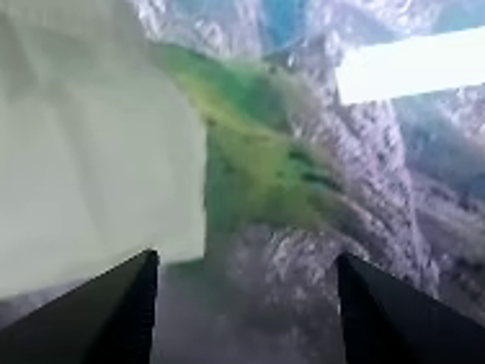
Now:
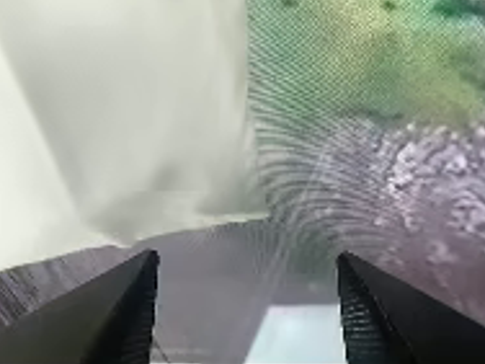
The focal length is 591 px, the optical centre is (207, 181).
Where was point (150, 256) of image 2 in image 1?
on the gripper
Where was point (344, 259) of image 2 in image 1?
on the gripper
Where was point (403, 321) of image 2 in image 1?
on the gripper
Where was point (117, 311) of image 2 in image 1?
on the gripper
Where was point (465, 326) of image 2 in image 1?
on the gripper
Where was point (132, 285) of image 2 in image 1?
on the gripper
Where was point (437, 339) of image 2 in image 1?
on the gripper
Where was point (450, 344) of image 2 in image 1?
on the gripper
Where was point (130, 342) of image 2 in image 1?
on the gripper
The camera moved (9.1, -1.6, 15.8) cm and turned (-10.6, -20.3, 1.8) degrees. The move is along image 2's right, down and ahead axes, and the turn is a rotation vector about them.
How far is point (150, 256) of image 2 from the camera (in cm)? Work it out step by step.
Same point in image 1: it moves with the camera, so can't triangulate
Estimated depth ~ 15.9 cm
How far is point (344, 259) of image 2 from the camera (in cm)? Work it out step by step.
Same point in image 1: it moves with the camera, so can't triangulate
Estimated depth ~ 15.9 cm
